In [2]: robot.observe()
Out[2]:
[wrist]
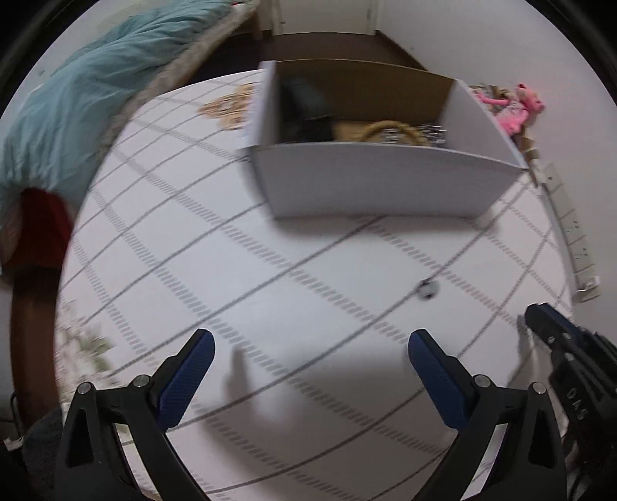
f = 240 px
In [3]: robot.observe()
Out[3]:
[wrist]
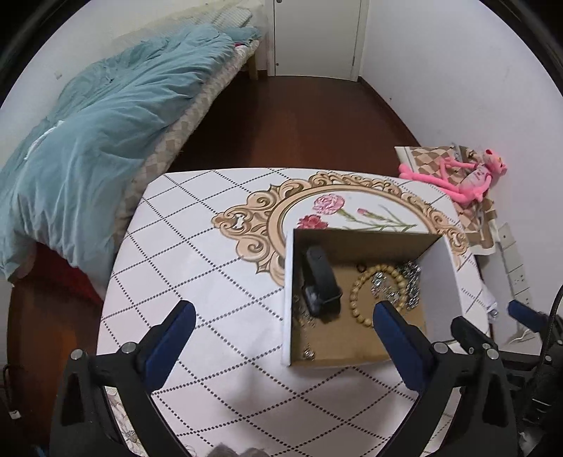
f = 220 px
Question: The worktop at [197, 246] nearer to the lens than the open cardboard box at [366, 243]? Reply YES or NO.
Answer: NO

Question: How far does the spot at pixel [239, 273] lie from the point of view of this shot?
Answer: 25.0 centimetres

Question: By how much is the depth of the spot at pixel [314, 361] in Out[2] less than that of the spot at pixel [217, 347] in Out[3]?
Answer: 7.1 centimetres

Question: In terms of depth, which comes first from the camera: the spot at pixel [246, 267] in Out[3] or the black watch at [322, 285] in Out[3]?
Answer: the black watch at [322, 285] in Out[3]

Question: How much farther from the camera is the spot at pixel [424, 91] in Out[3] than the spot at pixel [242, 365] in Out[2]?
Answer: 70.3 centimetres

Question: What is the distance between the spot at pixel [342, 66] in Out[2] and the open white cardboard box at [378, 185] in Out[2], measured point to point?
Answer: 12.1 centimetres

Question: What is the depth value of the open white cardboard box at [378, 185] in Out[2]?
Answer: 13.2 centimetres

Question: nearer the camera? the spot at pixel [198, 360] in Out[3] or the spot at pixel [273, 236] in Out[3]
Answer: the spot at pixel [198, 360] in Out[3]

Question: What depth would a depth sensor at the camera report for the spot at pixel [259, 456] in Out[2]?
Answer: 11.1 centimetres

